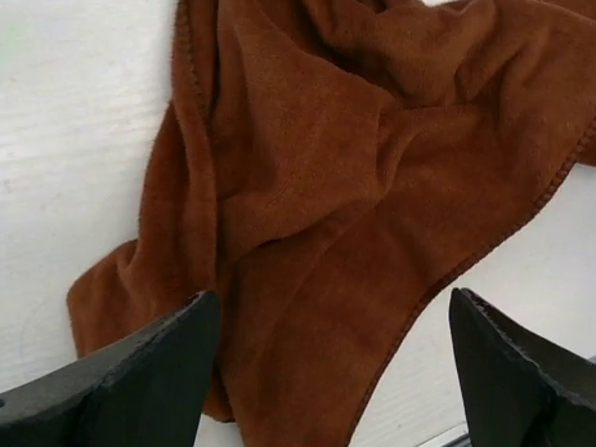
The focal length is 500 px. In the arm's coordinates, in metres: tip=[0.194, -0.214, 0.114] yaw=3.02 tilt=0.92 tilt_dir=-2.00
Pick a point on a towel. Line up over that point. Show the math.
Towel: at (348, 132)
Going straight down, the gripper lands at: (274, 269)
Gap right in the picture: about 0.030 m
Gap up in the picture: about 0.061 m
Picture right, in the arm's axes = (cos(yaw), sin(yaw)) = (cos(3.02), sin(3.02)) = (-0.993, 0.121)
Picture up, in the arm's axes = (-sin(yaw), cos(yaw)) = (-0.121, -0.993)
Move = gap right * picture right + gap up * picture up = 0.030 * (-0.993, 0.121) + 0.061 * (-0.121, -0.993) = (-0.037, -0.057) m
Target = tip + move = (0.194, -0.214) + (-0.037, -0.057) = (0.157, -0.271) m
Length of the move = sqrt((-0.037)^2 + (-0.057)^2) = 0.068 m
Lined up to begin with (within 0.02 m)? 0.068 >= 0.02, so no
